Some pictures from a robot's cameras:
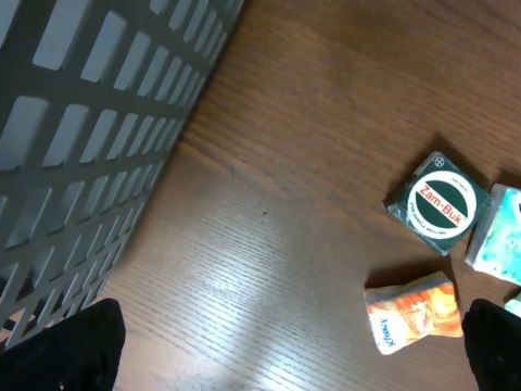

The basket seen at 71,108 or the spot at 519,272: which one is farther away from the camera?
spot at 519,272
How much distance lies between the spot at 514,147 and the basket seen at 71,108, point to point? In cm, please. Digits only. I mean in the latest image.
32.8
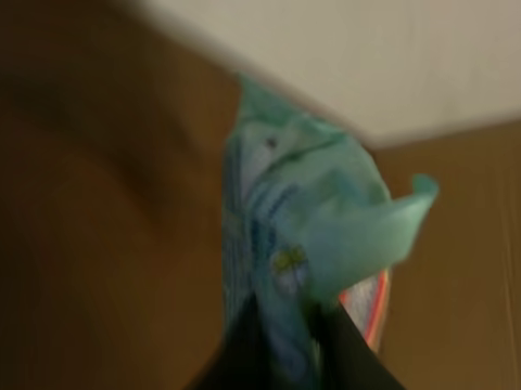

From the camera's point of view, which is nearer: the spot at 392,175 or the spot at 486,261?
spot at 486,261
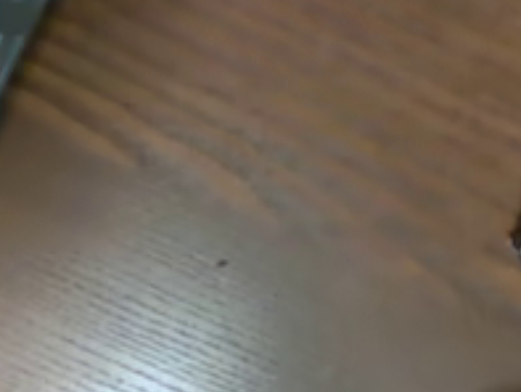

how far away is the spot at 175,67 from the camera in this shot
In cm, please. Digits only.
31.9
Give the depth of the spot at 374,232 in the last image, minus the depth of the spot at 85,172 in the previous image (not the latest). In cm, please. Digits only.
11.7
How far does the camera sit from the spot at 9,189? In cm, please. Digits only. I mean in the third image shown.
32.9
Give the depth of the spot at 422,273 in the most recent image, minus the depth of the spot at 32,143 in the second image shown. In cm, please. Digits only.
13.5
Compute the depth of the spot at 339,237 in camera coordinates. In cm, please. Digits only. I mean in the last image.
31.8
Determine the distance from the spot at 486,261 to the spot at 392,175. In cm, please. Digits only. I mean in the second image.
17.9
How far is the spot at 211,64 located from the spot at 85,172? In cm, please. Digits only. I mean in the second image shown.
14.1
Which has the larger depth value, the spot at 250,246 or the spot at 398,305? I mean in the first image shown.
spot at 250,246
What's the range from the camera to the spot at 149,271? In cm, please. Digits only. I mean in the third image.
32.6
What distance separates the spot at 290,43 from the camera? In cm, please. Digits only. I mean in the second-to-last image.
32.0
